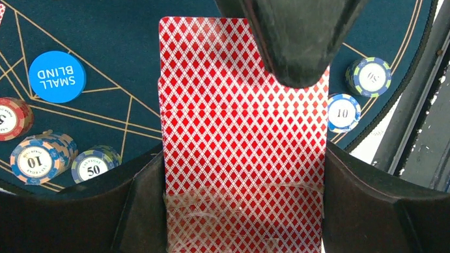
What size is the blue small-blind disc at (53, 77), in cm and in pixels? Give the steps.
Actual span ≈ 5.2 cm
Edge pixels: (28, 77), (85, 77)
Apparent span = 85 - 28 = 57 px
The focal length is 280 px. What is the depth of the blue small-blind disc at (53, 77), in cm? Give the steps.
Depth = focal length * actual span / apparent span = 280 * 5.2 / 57 = 25.5 cm
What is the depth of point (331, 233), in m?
0.105
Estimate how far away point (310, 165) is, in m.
0.111
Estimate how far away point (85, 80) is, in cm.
27.1
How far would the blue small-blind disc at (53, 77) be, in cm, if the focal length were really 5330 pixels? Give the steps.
Depth = focal length * actual span / apparent span = 5330 * 5.2 / 57 = 486.2 cm
